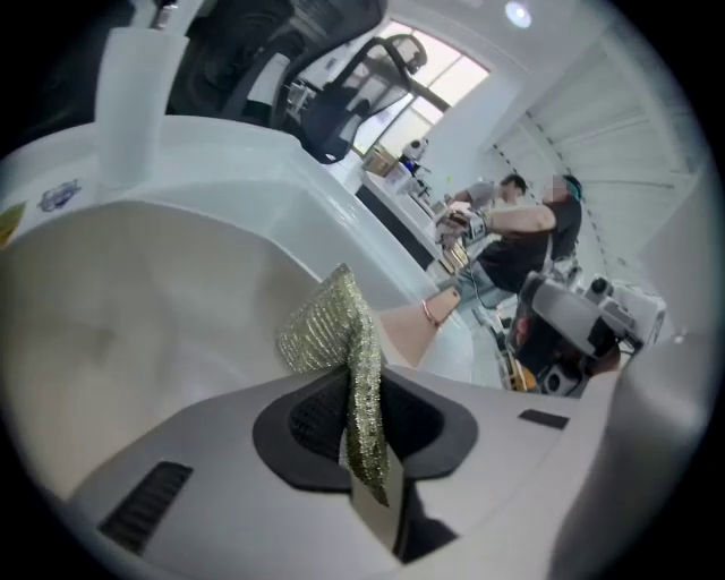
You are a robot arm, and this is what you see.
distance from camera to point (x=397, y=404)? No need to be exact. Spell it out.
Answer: eight centimetres
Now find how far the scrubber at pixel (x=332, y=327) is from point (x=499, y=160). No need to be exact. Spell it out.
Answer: five hundred twelve centimetres
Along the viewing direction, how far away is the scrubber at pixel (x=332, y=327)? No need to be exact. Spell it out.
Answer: eleven centimetres
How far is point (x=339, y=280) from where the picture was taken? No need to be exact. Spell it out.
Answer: twelve centimetres
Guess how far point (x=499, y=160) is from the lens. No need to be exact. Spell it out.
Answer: two hundred seventy-six centimetres
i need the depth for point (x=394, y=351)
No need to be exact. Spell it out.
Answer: twelve centimetres
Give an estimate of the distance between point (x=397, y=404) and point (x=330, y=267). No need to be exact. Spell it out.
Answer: nineteen centimetres
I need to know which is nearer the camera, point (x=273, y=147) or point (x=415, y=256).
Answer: point (x=273, y=147)
